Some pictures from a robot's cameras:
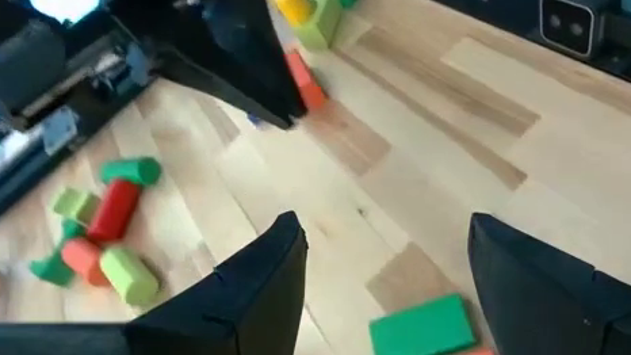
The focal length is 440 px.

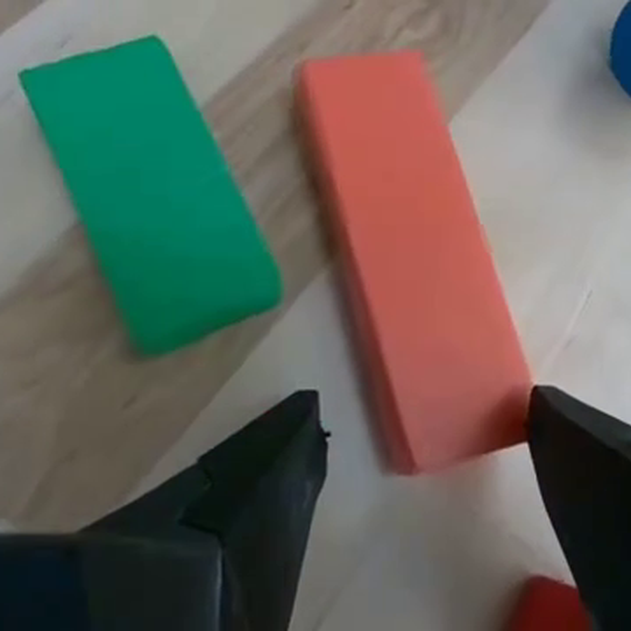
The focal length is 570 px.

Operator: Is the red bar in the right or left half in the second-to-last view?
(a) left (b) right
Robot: a
